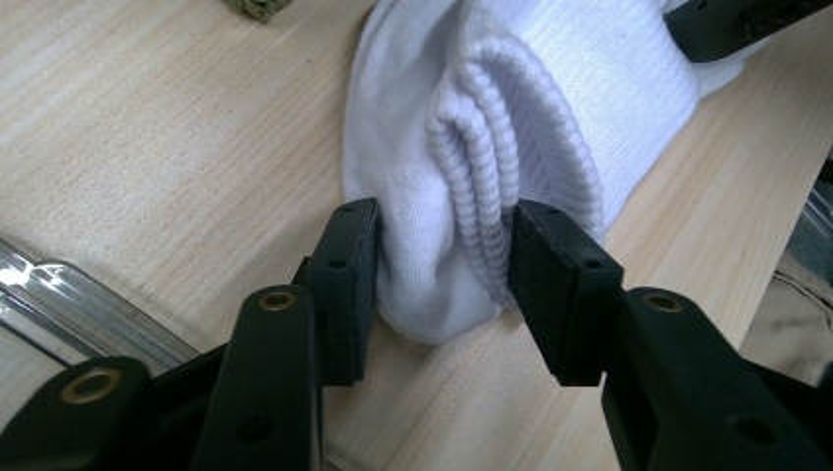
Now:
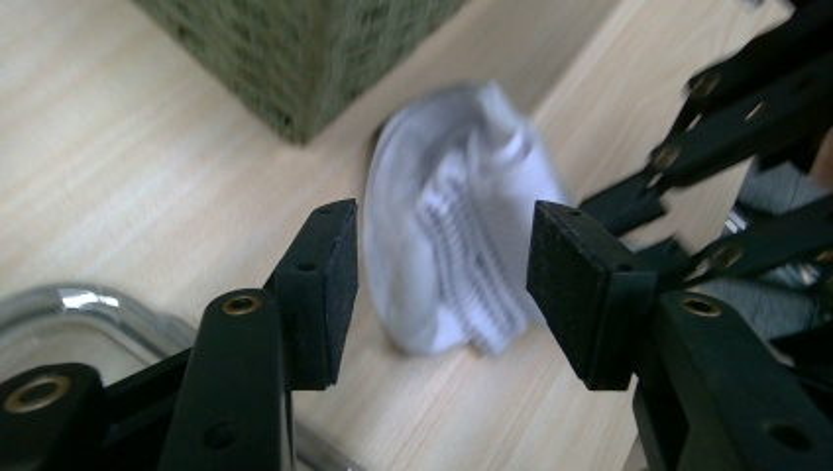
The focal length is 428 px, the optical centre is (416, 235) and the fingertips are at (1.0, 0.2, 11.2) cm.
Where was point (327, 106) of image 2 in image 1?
out of view
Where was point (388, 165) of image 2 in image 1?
[378, 61]
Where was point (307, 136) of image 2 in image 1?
[269, 7]
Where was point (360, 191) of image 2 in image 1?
[341, 95]
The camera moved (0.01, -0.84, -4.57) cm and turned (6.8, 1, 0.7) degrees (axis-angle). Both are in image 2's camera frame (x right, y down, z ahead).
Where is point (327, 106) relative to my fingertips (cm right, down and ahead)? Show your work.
Match in image 1: out of view, so can't triangulate
Estimated depth ≈ 15.4 cm
Right of the camera = (x - centre x) * depth / focal length = (327 - 416) * 15.4 / 428 = -3.2 cm
Down from the camera = (y - centre y) * depth / focal length = (106 - 235) * 15.4 / 428 = -4.6 cm
Offset = (right, down, depth) - fingertips = (-3.2, -4.6, 15.4) - (1.0, 0.2, 11.2) = (-4.2, -4.8, 4.2) cm
Would the fingertips close on that exact spot? no
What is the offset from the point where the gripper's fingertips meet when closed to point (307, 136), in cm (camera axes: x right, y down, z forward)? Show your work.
Match in image 1: (269, 7)
Lens distortion: small
Corrected for the turn = (269, 7) rotated by (-6.8, -1, -0.7) degrees = (266, 69)
Parallax in y = 69 - 136 = -67 px
Pixels from centre = 69 - 235 = -166 px
Depth = (focal length * move down - pixels from centre * move ahead) / parallax = (428 * (-0.84) - (-166) * (-4.57)) / (-67) = (-359.52 - 758.62) / (-67) = -1118.14 / (-67) = 16.7 cm
Right of the camera = (x - centre x) * depth / focal length = (307 - 416) * 16.7 / 428 = -4.3 cm
Down from the camera = (y - centre y) * depth / focal length = (136 - 235) * 16.7 / 428 = -3.9 cm
Offset = (right, down, depth) - fingertips = (-4.3, -3.9, 16.7) - (1.0, 0.2, 11.2) = (-5.3, -4.1, 5.5) cm
Would the fingertips close on that exact spot? no
